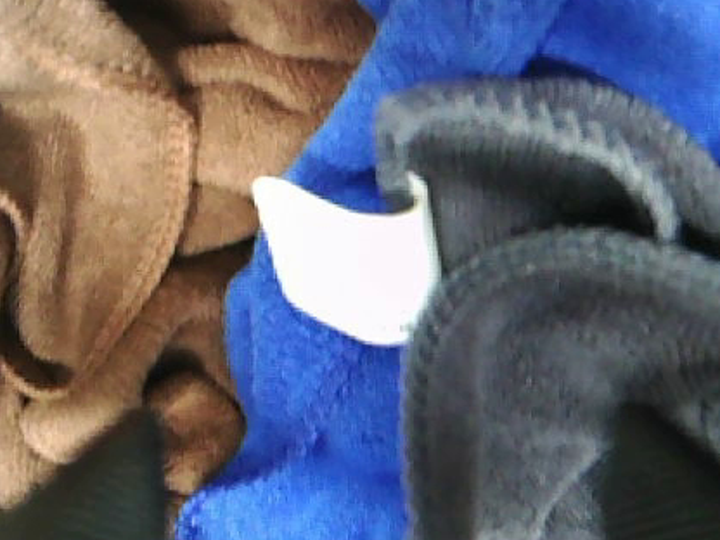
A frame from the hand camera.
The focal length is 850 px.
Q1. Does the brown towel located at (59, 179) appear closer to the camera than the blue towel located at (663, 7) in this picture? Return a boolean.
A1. false

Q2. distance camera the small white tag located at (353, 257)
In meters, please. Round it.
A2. 0.12 m

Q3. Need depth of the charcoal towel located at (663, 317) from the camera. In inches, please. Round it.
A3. 5 in

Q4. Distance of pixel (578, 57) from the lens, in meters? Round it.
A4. 0.11 m

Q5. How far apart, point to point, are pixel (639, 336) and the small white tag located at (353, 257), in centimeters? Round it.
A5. 4 cm

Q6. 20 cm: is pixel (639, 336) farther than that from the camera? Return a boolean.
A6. false

